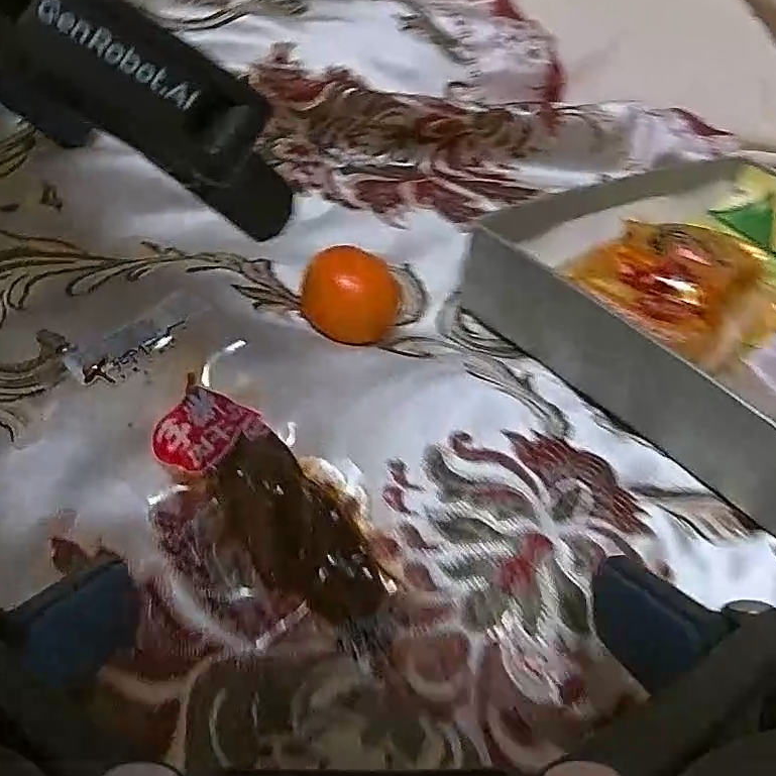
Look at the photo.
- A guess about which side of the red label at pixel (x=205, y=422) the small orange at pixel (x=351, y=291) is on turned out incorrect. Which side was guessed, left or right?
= left
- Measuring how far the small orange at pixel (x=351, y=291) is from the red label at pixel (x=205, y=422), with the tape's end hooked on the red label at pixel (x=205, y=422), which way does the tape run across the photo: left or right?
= right
